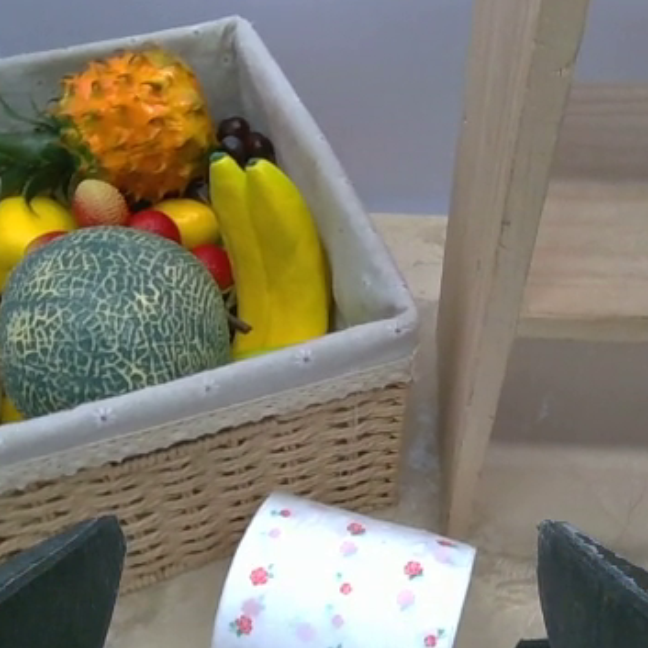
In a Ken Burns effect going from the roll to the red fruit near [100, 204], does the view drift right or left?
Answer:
Left
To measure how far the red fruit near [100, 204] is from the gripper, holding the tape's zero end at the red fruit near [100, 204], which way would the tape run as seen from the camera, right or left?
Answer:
Right
